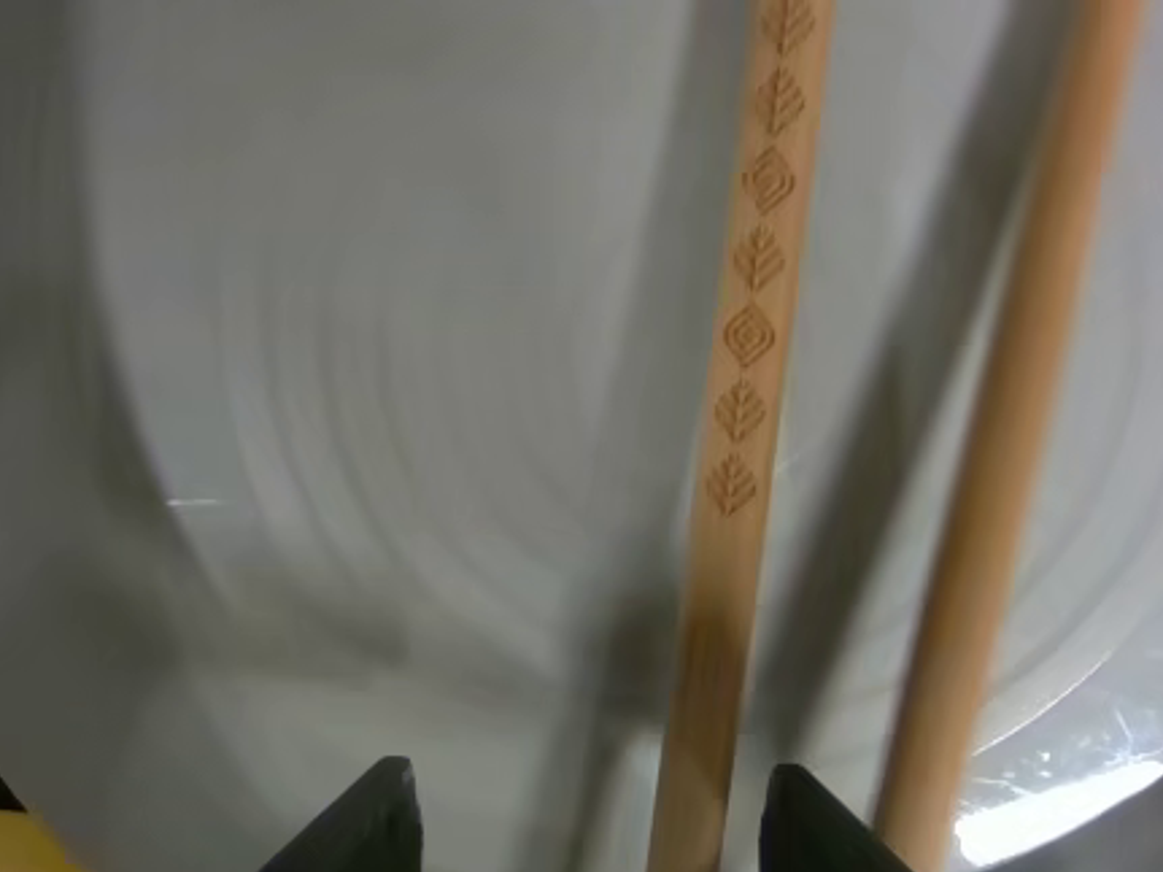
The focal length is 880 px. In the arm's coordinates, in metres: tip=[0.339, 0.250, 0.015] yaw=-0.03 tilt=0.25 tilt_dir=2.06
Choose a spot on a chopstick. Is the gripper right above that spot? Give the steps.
Chopstick: pixel (1034, 322)
Spot straight below the gripper: (591, 731)
Offset right in the image ~ 0.046 m
Offset up in the image ~ 0.051 m
Image right, in the arm's axes = (cos(yaw), sin(yaw)) = (cos(-0.03), sin(-0.03)) = (1.000, -0.030)
Image up, in the arm's axes = (-sin(yaw), cos(yaw)) = (0.030, 1.000)
Move = offset right * image right + offset up * image up = 0.046 * (1.000, -0.030) + 0.051 * (0.030, 1.000) = (0.048, 0.050) m
Target = tip + move = (0.339, 0.250) + (0.048, 0.050) = (0.387, 0.300) m
Length of the move = sqrt(0.048**2 + 0.050**2) = 0.069 m
Lined up (within 0.02 m)? 0.069 >= 0.02, so no
